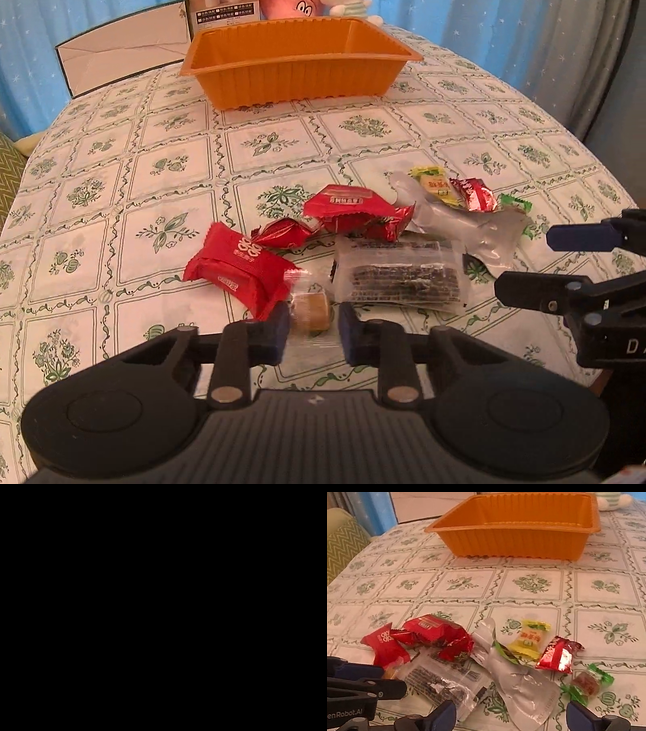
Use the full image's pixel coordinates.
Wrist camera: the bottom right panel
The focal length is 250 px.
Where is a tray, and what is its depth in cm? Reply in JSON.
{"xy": [522, 526], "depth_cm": 31.5}
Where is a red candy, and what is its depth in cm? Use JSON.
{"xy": [557, 656], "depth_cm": 22.3}
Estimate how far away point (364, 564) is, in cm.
47.7
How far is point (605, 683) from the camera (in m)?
0.199
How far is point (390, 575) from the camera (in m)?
0.411
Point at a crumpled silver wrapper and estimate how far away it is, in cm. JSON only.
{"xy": [524, 686], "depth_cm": 19.9}
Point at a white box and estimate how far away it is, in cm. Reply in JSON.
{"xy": [431, 496], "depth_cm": 57.8}
